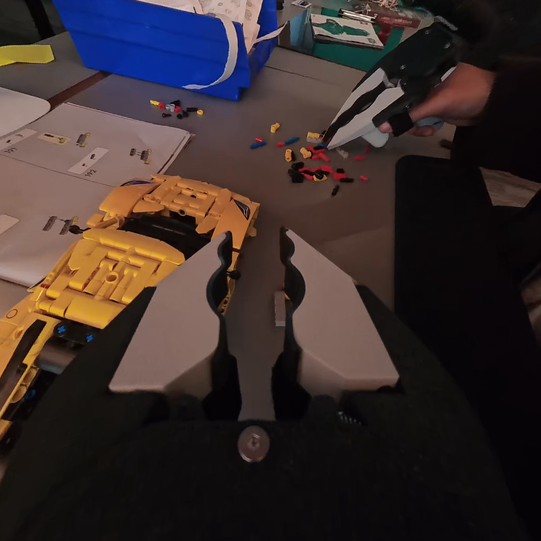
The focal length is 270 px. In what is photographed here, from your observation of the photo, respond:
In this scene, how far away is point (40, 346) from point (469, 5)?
0.429m

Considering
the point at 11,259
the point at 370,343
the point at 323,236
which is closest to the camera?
the point at 370,343

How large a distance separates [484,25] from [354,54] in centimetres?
42.6

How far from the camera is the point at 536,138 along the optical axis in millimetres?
304

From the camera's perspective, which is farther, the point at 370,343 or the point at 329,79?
the point at 329,79

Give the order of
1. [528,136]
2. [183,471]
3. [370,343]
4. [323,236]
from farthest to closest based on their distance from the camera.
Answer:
[528,136]
[323,236]
[370,343]
[183,471]

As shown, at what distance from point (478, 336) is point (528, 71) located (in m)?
0.290

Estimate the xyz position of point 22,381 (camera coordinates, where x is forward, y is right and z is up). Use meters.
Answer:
(0.127, -0.120, -0.053)

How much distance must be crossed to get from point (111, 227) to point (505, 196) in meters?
0.469

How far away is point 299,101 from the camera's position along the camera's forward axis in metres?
0.438

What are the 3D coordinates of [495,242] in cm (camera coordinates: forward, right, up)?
(27.2, 22.0, 2.9)

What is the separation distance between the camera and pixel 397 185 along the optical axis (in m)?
0.336

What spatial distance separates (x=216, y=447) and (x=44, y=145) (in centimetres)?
39.7

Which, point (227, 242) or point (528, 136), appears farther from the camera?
point (528, 136)

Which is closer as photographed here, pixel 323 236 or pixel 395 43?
pixel 323 236

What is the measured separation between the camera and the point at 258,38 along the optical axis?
443 mm

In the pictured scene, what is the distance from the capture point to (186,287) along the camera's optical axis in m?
0.093

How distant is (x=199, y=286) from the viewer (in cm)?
9.3

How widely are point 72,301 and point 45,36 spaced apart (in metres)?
2.395

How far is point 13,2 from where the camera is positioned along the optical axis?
2.253 meters

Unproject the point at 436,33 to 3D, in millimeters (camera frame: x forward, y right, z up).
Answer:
(284, 179, 258)

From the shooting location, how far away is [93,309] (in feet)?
0.463

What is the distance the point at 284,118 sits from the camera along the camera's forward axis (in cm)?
40.4
